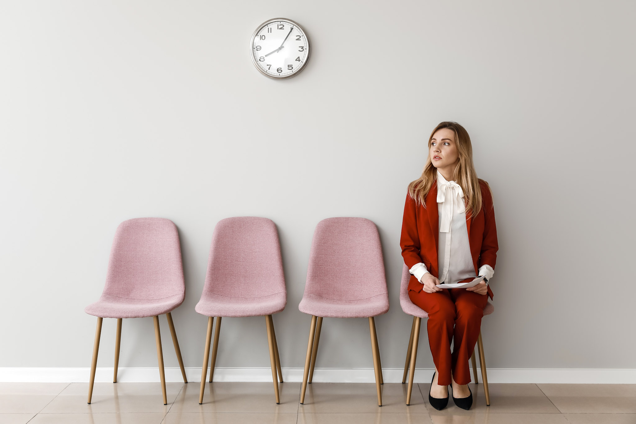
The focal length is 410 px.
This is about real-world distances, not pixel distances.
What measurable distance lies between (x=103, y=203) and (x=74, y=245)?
11.8 inches

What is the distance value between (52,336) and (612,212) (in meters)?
3.27

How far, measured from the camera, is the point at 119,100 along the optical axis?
2338mm

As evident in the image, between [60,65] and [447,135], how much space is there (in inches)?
85.2

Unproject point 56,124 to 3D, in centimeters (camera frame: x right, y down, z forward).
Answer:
(-148, -50, 235)

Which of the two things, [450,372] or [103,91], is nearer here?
[450,372]

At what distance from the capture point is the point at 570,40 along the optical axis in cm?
224

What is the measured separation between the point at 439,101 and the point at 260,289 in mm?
1442

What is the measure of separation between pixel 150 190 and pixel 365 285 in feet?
4.37

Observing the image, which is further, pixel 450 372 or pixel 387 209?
pixel 387 209

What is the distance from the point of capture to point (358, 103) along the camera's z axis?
231 cm

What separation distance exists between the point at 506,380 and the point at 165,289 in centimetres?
200

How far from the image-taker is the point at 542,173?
7.57ft

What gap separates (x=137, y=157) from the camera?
7.73ft

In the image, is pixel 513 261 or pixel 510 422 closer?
pixel 510 422

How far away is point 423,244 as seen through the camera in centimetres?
214

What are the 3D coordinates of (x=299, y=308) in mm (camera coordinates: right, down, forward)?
(-88, 468, 2006)

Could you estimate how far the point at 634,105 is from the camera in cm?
226

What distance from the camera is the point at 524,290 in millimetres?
2350

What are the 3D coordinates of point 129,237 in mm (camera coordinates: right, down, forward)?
(-1072, 143, 2350)

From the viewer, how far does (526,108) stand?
228cm
